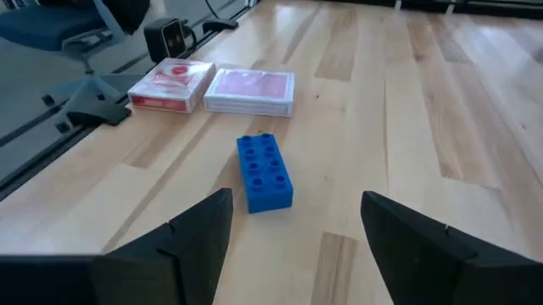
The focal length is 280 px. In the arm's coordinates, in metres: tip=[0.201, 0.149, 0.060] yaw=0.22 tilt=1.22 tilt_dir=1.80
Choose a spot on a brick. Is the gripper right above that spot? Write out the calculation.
Brick: at (264, 172)
Spot straight below the gripper: (291, 286)
Gap right in the picture: about -0.017 m
Gap up in the picture: about 0.072 m
Picture right, in the arm's axes = (cos(yaw), sin(yaw)) = (cos(0.22), sin(0.22)) = (0.976, 0.218)
Picture up, in the arm's axes = (-sin(yaw), cos(yaw)) = (-0.218, 0.976)
Move = gap right * picture right + gap up * picture up = -0.017 * (0.976, 0.218) + 0.072 * (-0.218, 0.976) = (-0.032, 0.067) m
Goal = tip + move = (0.201, 0.149) + (-0.032, 0.067) = (0.169, 0.216) m
Distance to move = sqrt((-0.032)^2 + 0.067^2) = 0.074 m
Lined up (within 0.02 m)? 0.074 >= 0.02, so no
